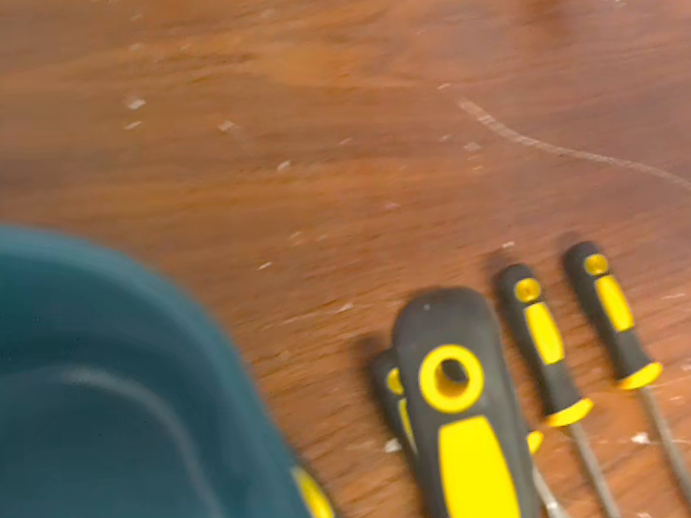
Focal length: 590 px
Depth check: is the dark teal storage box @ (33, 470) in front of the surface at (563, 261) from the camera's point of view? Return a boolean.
True
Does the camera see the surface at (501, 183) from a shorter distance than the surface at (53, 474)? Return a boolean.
False
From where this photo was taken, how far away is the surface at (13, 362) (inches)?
7.8 in
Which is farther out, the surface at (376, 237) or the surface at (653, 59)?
The surface at (653, 59)
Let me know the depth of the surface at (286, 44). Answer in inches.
10.1 in
